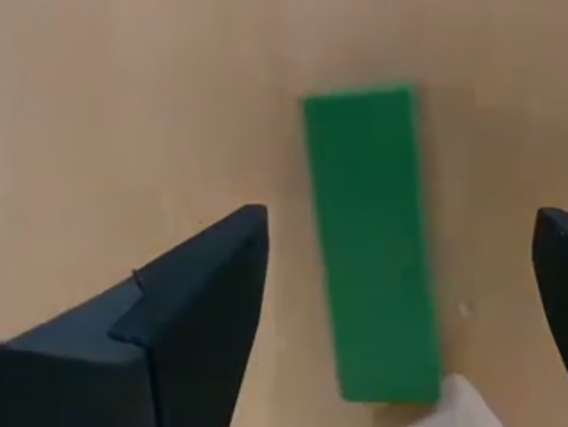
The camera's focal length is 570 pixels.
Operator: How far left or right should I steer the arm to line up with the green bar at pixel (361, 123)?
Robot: It's 0.7 centimeters to the left.
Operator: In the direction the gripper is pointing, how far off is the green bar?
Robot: Approx. 2.7 centimeters.
